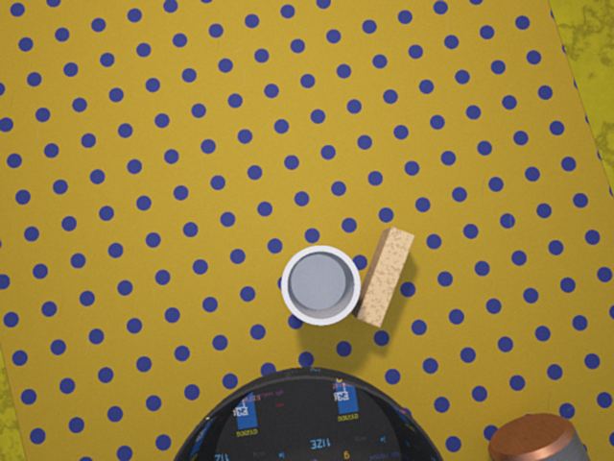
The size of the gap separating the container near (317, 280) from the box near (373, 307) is 0.3 inches.
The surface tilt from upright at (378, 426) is 90°.
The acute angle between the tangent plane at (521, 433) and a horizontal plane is 90°.
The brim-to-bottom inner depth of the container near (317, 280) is 2.9 inches.
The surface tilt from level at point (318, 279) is 0°.
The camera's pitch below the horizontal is 86°.
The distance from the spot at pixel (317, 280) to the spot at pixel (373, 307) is 2.5 inches.
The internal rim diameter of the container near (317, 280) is 1.9 inches.
